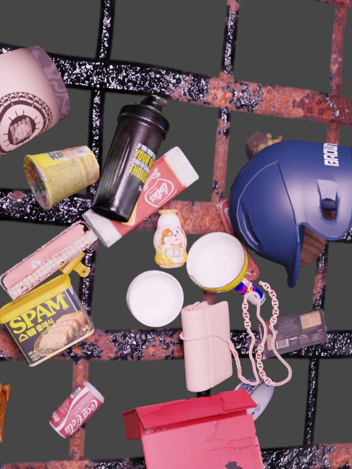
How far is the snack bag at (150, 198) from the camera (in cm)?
111.5
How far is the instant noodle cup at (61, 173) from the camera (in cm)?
104.1
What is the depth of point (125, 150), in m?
1.008
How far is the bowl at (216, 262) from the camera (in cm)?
114.6
